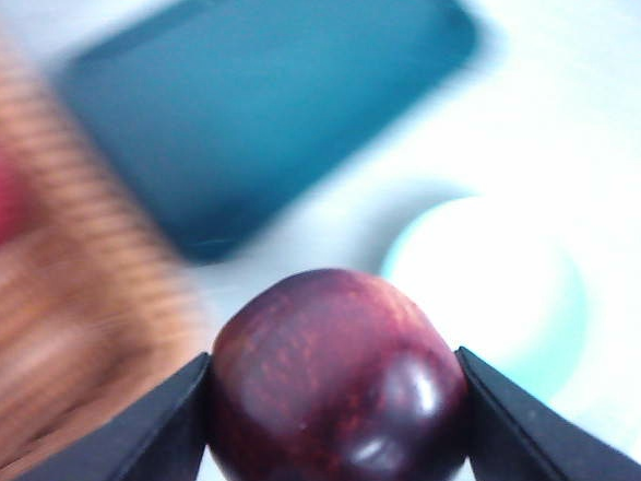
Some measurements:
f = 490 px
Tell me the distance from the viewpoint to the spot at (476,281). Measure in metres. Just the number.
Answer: 0.320
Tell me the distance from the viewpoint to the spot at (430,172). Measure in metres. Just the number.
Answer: 0.335
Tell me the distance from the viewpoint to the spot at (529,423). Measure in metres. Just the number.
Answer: 0.084
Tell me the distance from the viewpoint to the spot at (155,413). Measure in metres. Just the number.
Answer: 0.092
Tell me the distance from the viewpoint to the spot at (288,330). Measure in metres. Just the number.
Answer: 0.104
